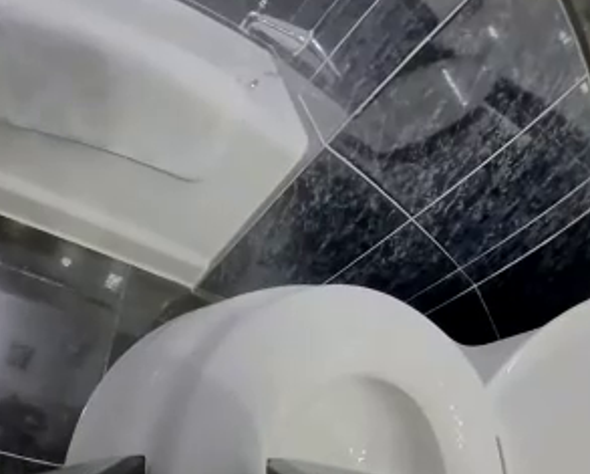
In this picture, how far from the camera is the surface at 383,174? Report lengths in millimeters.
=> 517
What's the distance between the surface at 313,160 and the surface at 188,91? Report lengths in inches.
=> 8.2
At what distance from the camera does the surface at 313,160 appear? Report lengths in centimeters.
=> 48.5
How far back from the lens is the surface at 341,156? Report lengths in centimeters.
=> 48.5
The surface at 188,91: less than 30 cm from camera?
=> no
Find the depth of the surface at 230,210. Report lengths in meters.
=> 0.553
